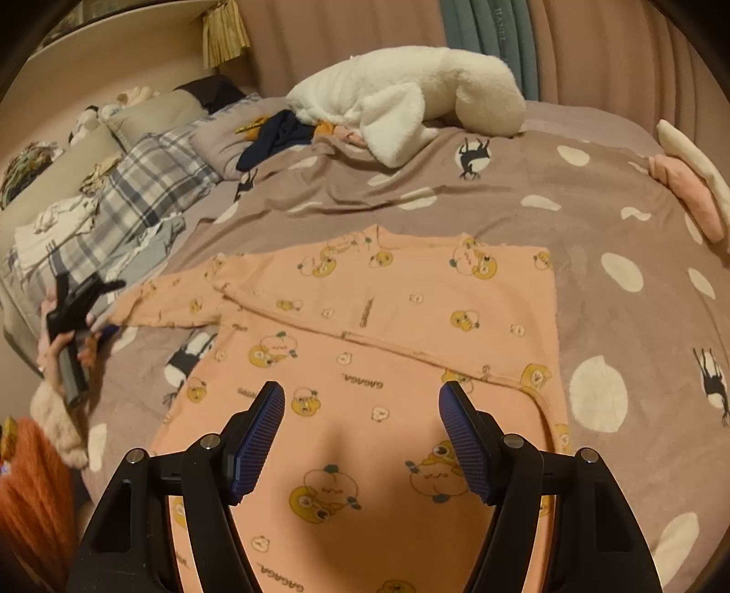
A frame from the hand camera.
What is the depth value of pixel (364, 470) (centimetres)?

16.6

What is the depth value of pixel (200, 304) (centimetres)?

32.2

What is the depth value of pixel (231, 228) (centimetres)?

45.2

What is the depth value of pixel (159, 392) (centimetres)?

23.9

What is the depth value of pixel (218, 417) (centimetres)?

20.9

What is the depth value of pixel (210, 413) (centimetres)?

21.3

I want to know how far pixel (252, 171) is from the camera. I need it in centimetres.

53.2

